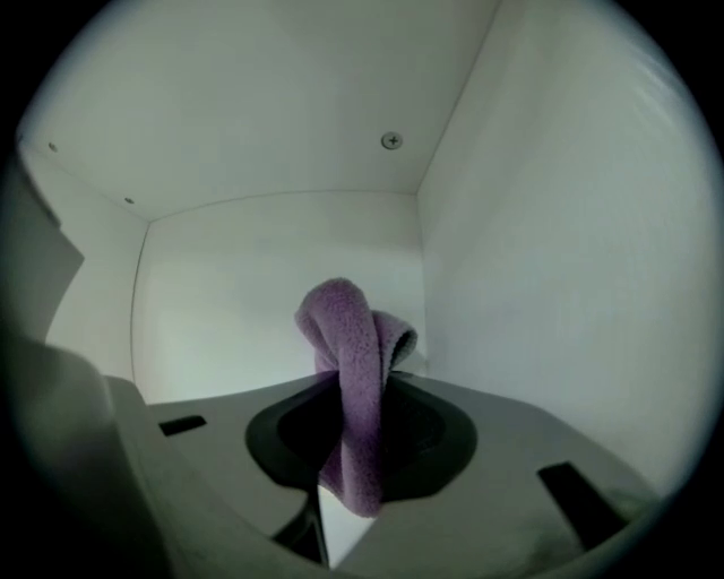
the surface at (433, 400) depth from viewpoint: 6 centimetres
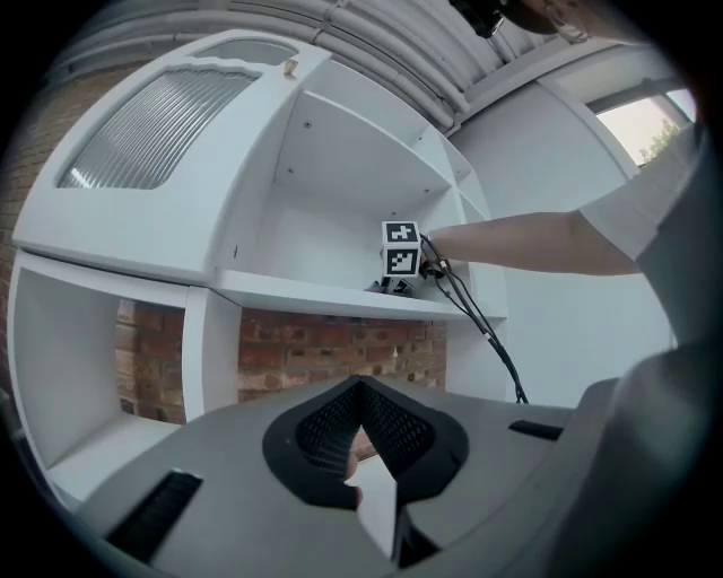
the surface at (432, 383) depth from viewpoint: 69 centimetres
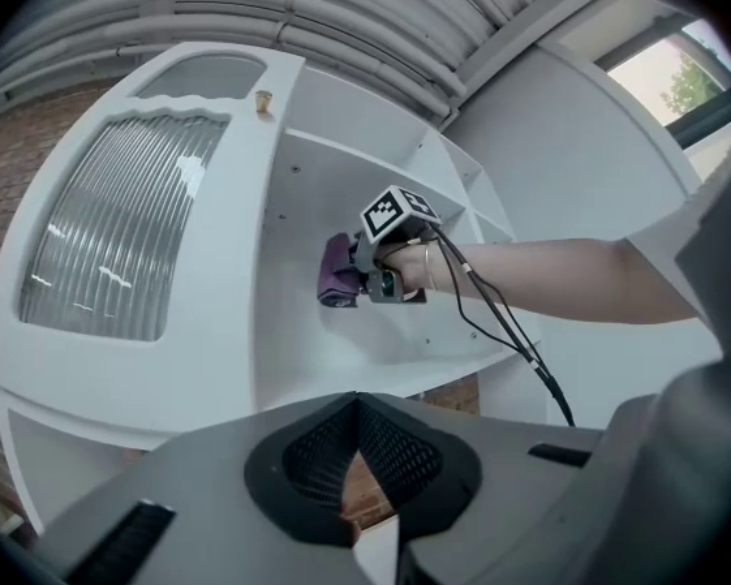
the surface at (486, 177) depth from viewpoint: 63 centimetres
